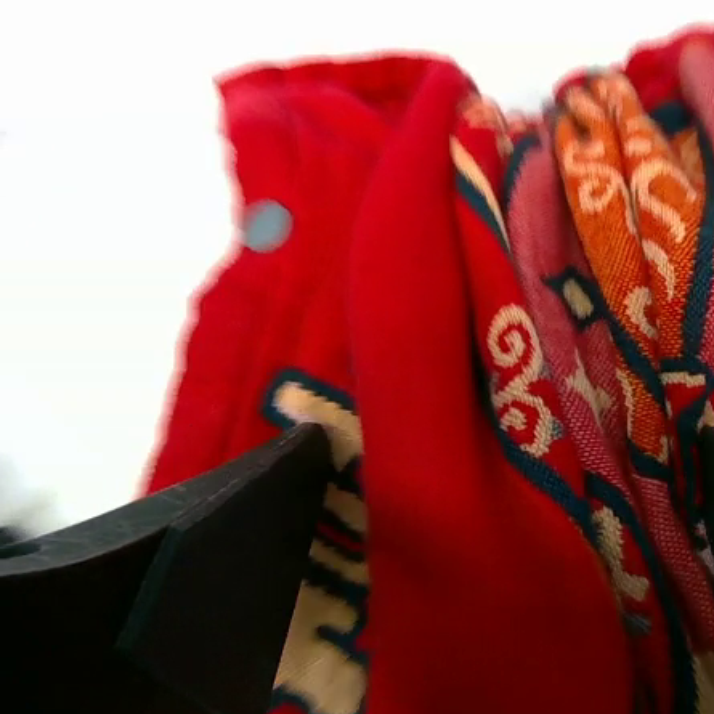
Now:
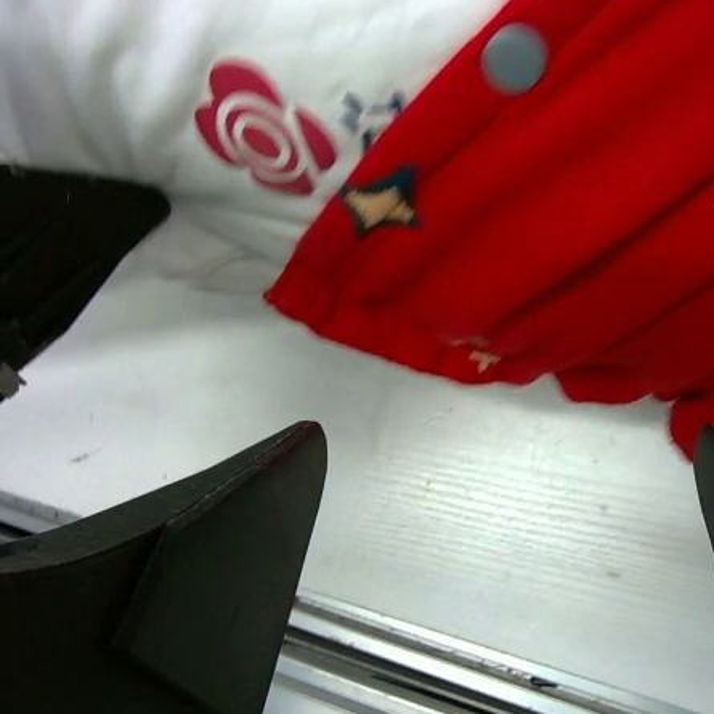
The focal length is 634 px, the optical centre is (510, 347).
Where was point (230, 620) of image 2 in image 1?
on the gripper
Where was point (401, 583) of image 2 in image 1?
out of view
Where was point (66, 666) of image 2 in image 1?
on the gripper
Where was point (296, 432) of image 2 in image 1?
on the gripper
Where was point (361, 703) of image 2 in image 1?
out of view
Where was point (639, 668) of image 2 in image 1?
out of view
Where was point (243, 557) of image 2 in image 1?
on the gripper
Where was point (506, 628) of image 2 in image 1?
out of view
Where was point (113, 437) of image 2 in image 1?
out of view
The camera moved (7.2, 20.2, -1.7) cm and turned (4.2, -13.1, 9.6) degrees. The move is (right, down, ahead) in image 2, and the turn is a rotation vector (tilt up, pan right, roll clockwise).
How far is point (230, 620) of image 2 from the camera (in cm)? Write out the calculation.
Match in image 1: it moves with the camera, so can't triangulate
Estimated depth ≈ 10.1 cm
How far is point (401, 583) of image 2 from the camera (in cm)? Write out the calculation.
Match in image 1: out of view, so can't triangulate
Estimated depth ≈ 35.1 cm
